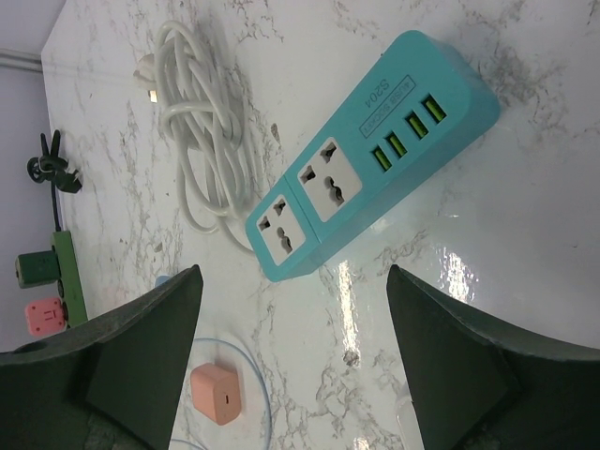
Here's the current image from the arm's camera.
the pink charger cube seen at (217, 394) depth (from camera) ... 32 centimetres
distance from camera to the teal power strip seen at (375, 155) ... 17 centimetres
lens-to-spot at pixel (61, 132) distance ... 69 centimetres
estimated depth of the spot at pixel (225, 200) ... 29 centimetres
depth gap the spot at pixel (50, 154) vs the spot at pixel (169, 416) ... 58 centimetres
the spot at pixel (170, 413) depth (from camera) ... 11 centimetres
